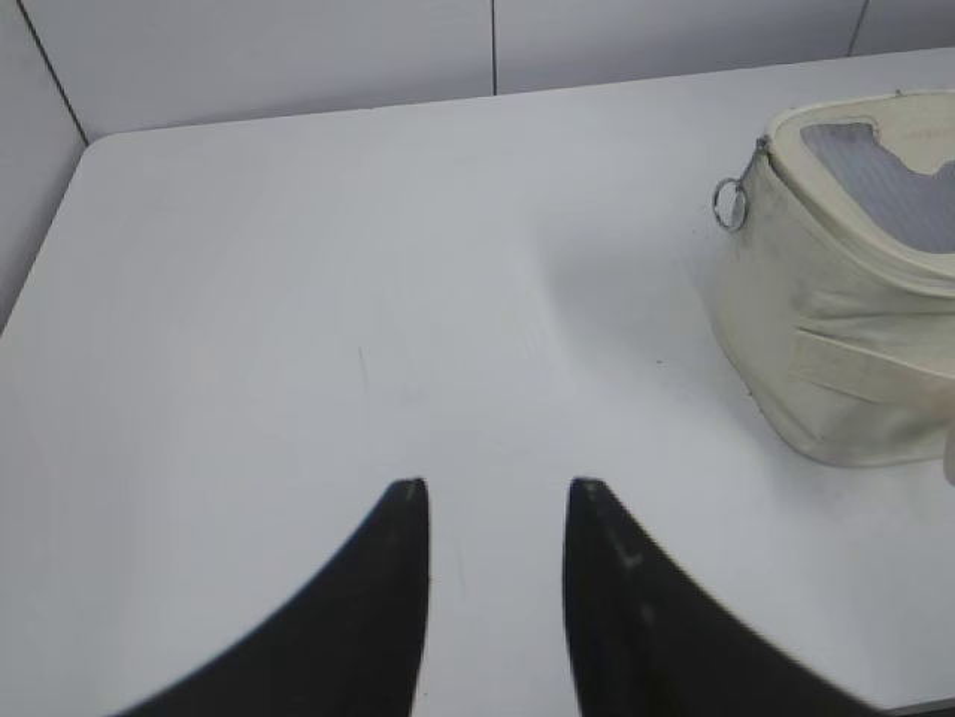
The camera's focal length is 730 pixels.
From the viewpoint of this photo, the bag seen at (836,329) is 13.5 inches away.
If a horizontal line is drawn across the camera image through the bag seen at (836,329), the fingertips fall below it.
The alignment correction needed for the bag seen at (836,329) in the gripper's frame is 6.4 inches to the right and 1.8 inches down.
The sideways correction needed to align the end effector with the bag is 6.4 inches to the right.
